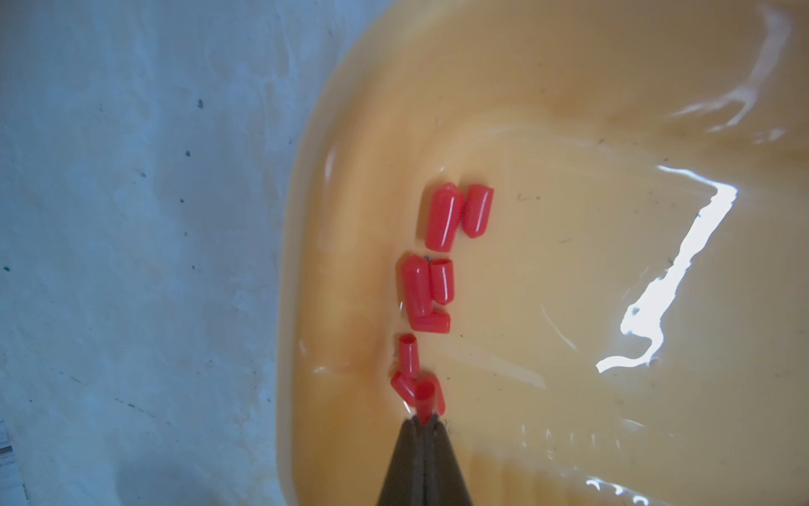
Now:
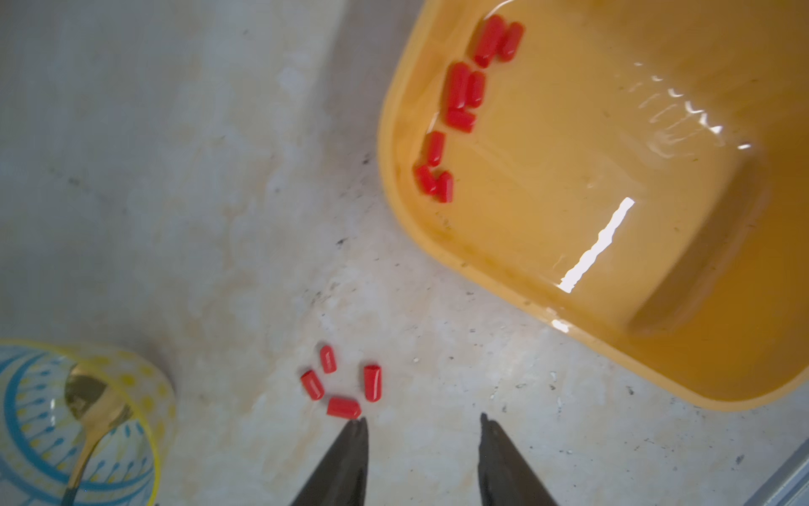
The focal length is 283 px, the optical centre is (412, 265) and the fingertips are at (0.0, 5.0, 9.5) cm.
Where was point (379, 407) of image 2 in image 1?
out of view
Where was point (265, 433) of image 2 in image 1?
out of view
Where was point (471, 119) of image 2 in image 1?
[445, 320]
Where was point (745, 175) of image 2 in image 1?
out of view
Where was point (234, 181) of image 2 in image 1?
[232, 395]
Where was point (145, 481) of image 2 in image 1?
out of view
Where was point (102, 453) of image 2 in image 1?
out of view
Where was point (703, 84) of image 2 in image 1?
out of view
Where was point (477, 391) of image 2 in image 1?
out of view
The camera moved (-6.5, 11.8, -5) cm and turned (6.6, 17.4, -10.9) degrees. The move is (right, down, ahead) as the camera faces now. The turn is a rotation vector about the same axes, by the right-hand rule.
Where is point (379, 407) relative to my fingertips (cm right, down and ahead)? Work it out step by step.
Match in image 1: out of view, so can't triangulate
Depth by eye ≈ 20.9 cm
Right of the camera ≈ -2.5 cm
Down from the camera ≈ 9.8 cm
Offset = (right, down, depth) - fingertips = (-2.5, 9.8, 20.9) - (0.0, 5.0, 9.5) = (-2.5, 4.8, 11.4) cm
Between the fingers? no
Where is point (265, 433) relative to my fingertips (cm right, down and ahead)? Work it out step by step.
Match in image 1: out of view, so can't triangulate
Depth by eye ≈ 21.0 cm
Right of the camera ≈ -11.0 cm
Down from the camera ≈ 11.7 cm
Offset = (right, down, depth) - fingertips = (-11.0, 11.7, 21.0) - (0.0, 5.0, 9.5) = (-11.0, 6.7, 11.5) cm
Between the fingers? no
